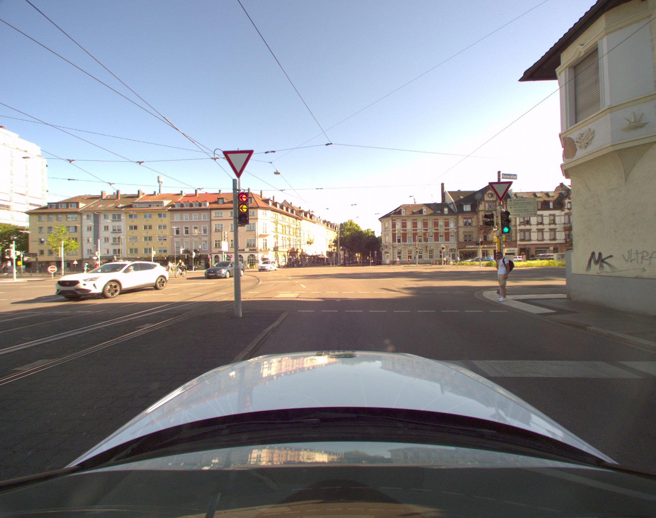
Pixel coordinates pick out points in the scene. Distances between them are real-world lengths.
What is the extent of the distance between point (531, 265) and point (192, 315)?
33742mm

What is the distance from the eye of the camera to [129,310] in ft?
24.4

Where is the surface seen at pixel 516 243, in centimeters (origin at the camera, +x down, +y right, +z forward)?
(-313, 4261, 5696)

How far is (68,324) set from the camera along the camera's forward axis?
18.9 ft

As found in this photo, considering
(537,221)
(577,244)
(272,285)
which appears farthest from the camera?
(537,221)

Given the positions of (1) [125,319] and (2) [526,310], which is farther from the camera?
(2) [526,310]

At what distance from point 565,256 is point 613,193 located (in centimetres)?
210

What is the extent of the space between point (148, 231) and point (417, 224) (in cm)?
6384

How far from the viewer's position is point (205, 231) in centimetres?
5855

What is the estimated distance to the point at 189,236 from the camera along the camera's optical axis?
58.3m

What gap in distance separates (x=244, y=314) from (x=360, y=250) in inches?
2925

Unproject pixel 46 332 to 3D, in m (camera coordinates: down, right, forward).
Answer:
(1.54, -5.91, 5.07)

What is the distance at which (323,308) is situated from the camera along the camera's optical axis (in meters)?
7.38

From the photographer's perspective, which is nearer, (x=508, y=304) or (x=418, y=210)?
(x=508, y=304)

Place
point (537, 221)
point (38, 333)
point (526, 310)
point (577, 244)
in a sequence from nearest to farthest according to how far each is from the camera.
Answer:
point (38, 333) → point (526, 310) → point (577, 244) → point (537, 221)

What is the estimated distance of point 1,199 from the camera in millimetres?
72368

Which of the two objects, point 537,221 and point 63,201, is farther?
point 63,201

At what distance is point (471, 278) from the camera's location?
16.6 metres

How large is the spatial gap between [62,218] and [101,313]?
78.5 m

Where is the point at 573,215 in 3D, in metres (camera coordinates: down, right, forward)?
(-1.27, 7.34, 7.47)

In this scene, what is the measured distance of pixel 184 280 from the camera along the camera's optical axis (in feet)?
64.6

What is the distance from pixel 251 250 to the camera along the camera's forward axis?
191 feet

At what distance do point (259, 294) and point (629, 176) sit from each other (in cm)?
1176
